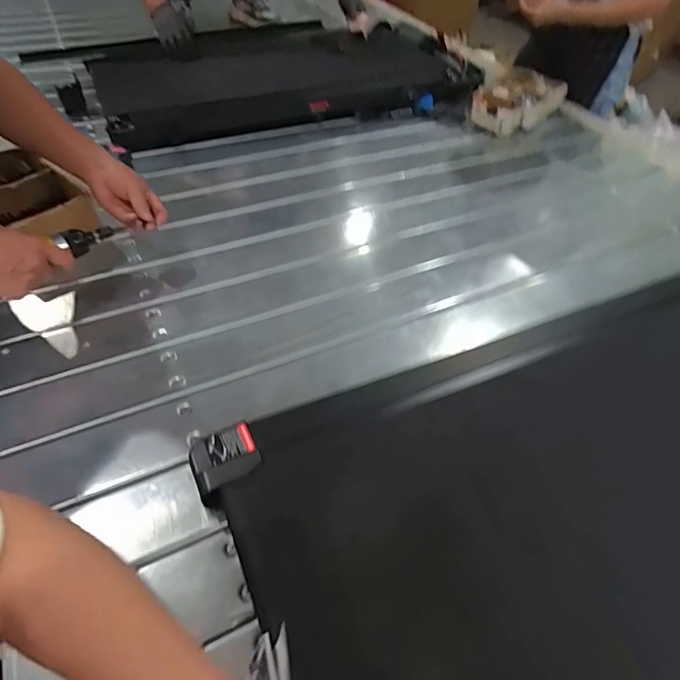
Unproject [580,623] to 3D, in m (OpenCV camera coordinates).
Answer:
(0.234, 0.276, 0.469)

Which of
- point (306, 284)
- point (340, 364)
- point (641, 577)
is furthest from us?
point (306, 284)

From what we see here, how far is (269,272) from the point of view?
88.9 centimetres

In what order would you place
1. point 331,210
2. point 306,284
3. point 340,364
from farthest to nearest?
1. point 331,210
2. point 306,284
3. point 340,364

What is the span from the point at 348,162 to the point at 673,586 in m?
1.069

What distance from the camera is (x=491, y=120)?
4.424 feet

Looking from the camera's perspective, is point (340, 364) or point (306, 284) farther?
point (306, 284)

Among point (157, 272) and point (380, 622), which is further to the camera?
point (157, 272)

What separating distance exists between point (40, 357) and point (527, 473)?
2.249 feet

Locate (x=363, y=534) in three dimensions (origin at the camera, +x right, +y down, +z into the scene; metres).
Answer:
(0.025, 0.209, 0.519)

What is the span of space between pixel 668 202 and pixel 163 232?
109.4 centimetres

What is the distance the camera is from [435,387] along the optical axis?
628 mm

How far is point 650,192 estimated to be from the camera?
109.5 centimetres

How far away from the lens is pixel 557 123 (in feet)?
4.716

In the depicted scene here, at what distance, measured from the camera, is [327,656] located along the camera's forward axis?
1.589 feet

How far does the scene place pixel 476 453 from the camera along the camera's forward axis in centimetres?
53.1

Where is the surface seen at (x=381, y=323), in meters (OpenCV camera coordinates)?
(0.070, -0.028, 0.809)

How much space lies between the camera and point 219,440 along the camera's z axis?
0.552 meters

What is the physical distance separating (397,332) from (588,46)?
1.256m

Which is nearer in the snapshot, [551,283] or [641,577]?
[641,577]

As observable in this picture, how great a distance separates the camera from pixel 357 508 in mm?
520

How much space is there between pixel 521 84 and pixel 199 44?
38.07 inches

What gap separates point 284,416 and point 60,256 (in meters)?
0.411
